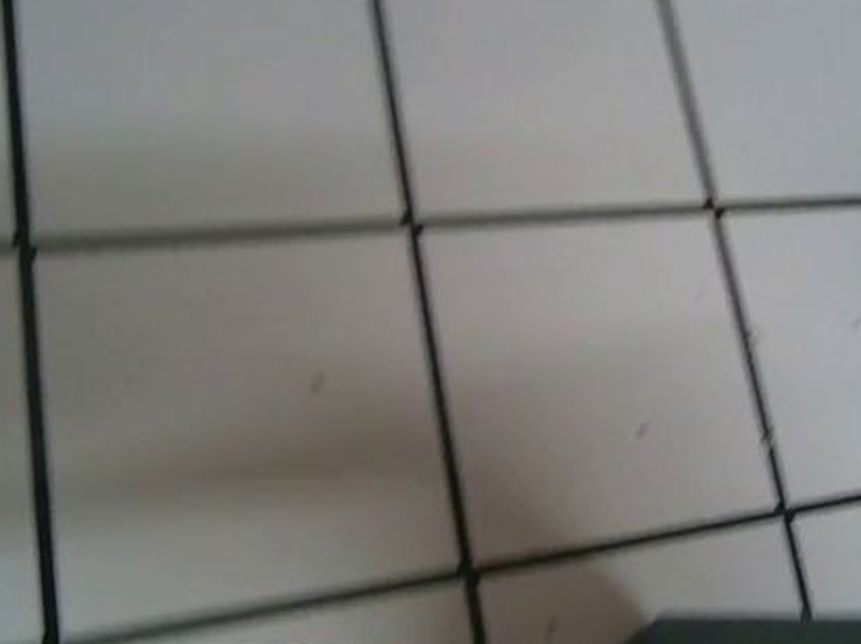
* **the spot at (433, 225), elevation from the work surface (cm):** 0.0
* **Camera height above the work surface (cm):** 22.2
